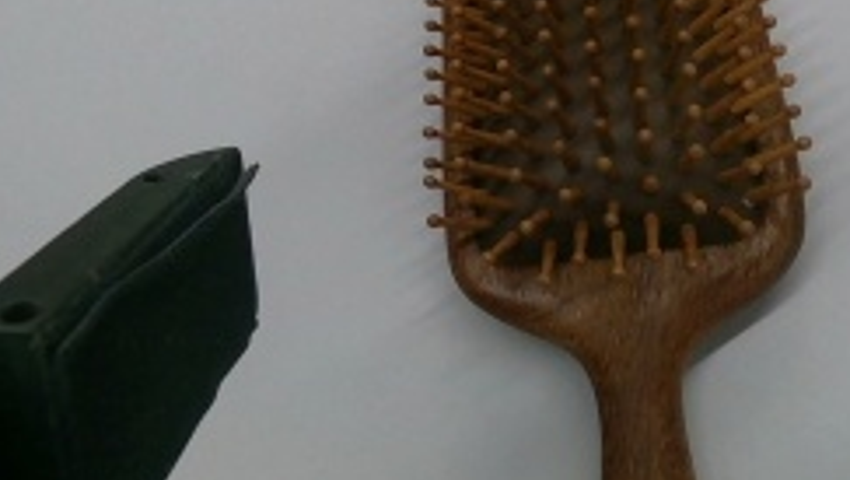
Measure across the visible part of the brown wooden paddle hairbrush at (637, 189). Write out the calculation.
Real span ~ 8.1 cm
Opposite edges: (438, 189), (806, 189)
Span in the image = 806 - 438 = 368 px
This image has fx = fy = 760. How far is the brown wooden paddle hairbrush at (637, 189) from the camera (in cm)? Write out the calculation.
Distance from the camera = focal length * real span / span in the image = 760 * 8.1 / 368 = 16.7 cm
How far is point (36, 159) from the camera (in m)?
0.24
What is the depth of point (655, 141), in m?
0.17
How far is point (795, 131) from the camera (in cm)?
18.8
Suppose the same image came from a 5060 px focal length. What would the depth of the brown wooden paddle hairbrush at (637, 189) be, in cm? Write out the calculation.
Distance from the camera = focal length * real span / span in the image = 5060 * 8.1 / 368 = 111.4 cm
